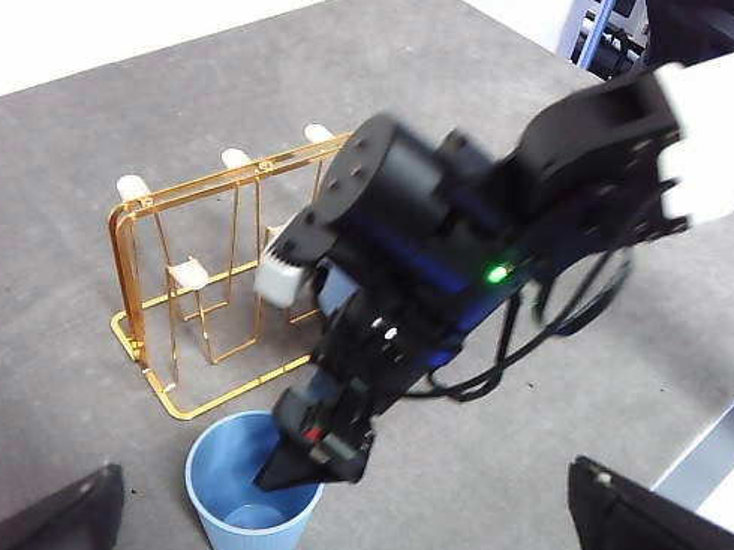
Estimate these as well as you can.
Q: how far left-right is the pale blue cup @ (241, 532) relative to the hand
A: Left 6.1 centimeters.
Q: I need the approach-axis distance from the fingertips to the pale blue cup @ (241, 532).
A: 21.4 centimeters.
